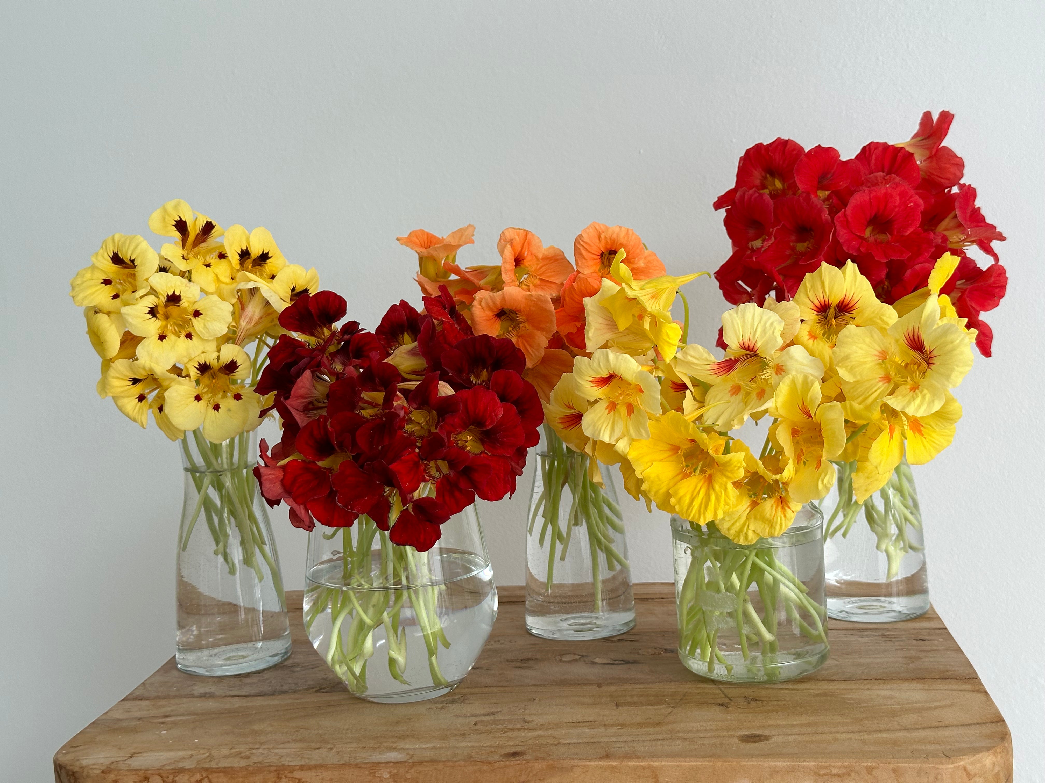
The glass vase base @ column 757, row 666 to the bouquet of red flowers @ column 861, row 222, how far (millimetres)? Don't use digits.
two hundred sixteen millimetres

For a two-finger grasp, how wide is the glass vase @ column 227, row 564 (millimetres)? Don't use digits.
fifty millimetres

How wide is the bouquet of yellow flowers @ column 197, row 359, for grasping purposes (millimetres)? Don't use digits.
one hundred fifteen millimetres

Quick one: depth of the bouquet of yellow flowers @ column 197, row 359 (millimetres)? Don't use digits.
six hundred thirty-nine millimetres

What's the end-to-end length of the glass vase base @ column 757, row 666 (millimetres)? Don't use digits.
sixty-five millimetres

